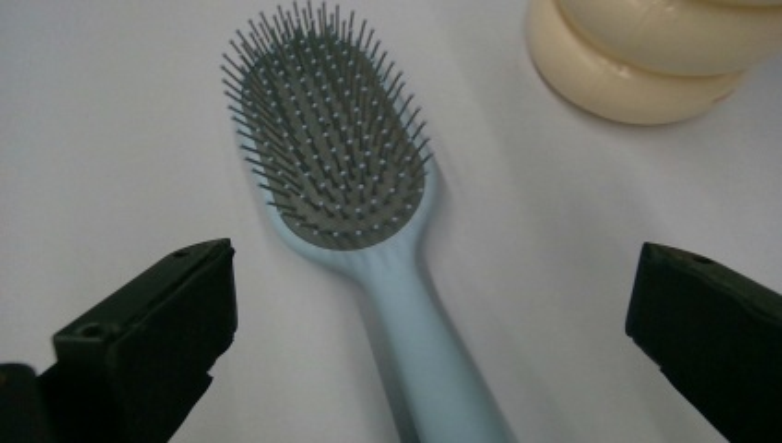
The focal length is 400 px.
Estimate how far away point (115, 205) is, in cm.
18.0
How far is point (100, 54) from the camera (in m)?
0.211
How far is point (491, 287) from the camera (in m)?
0.165
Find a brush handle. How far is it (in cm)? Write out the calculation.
Pixel: (458, 418)
Endpoints: (399, 372), (458, 343)
Size in the image = √((458 − 399)² + (372 − 343)²) = 66 px
Actual size ≈ 2.4 cm
Depth = focal length × actual size / size in the image = 400 × 2.4 / 66 = 14.5 cm
